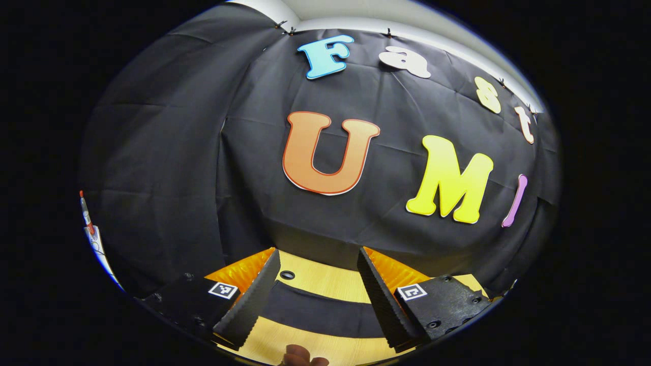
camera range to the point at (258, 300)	2.9 inches
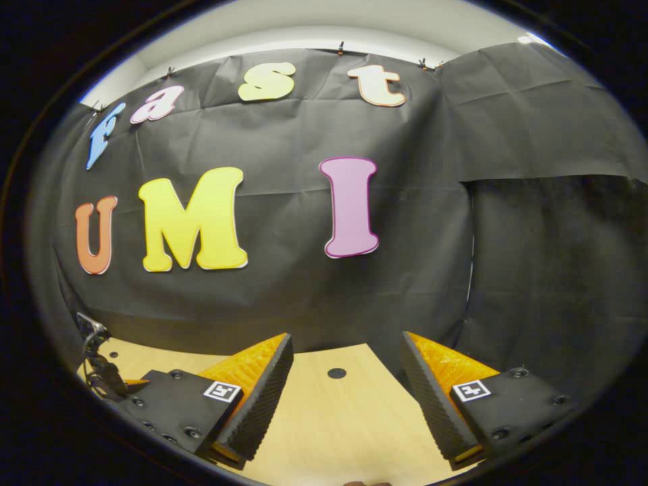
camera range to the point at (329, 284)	26.5 inches
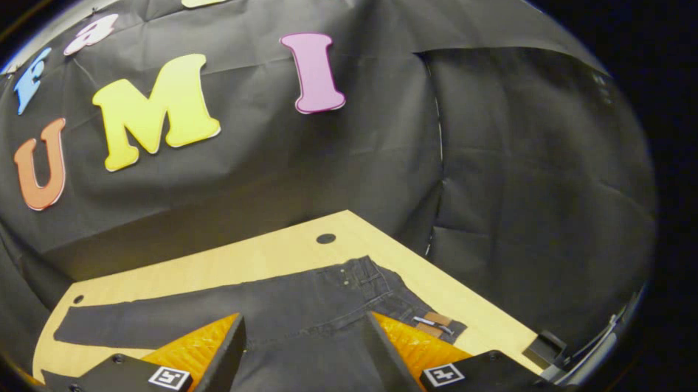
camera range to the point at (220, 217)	23.9 inches
